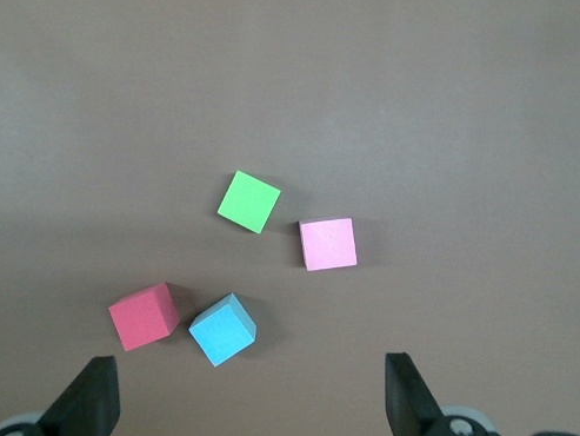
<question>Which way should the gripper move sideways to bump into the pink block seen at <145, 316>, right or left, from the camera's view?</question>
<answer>left</answer>
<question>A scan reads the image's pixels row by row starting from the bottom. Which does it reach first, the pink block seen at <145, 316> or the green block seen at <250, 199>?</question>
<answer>the pink block</answer>
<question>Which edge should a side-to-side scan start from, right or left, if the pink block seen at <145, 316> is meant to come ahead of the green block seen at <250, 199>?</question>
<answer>left</answer>
